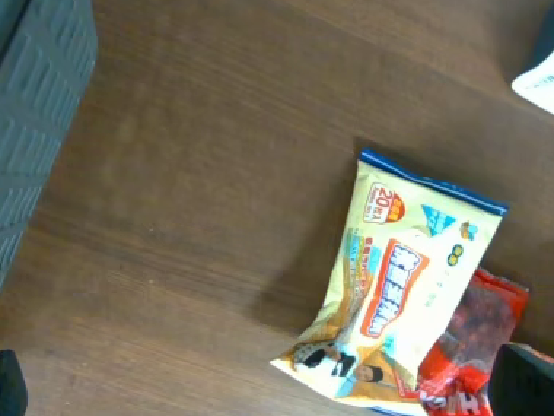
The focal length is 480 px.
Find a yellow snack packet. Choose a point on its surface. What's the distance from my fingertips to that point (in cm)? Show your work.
Where the fingertips would meet: at (257, 375), depth: about 9.5 cm
Yellow snack packet: at (420, 228), depth: about 41.7 cm
Forward = object depth - fingertip depth = 41.7 - 9.5 = 32.2 cm
Right of the fingertips: about 14.1 cm
Down from the fingertips: about -1.6 cm
Straight-line distance = sqrt(forward^2 + right^2 + down^2) = sqrt(32.2^2 + 14.1^2 + (-1.6)^2) = 35.2 cm
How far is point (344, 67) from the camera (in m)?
0.45
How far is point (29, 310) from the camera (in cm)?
40.5
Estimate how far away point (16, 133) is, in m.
0.24
